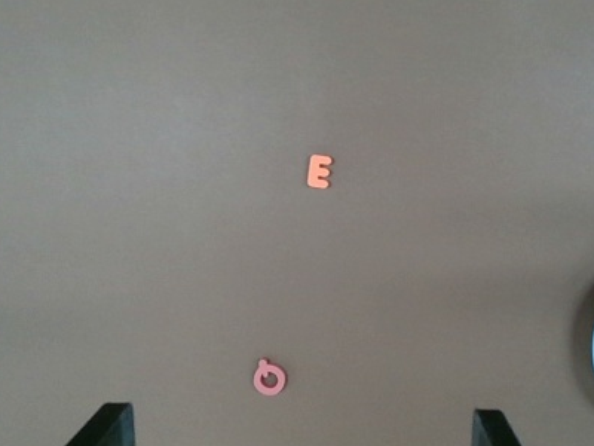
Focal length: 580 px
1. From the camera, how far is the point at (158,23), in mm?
around 578 mm
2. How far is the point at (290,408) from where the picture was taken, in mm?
around 607 mm
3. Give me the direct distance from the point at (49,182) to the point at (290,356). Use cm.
around 30.5 cm
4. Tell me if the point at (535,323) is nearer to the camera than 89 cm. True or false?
true
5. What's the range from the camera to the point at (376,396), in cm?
around 59.6 cm
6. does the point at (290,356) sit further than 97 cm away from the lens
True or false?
false
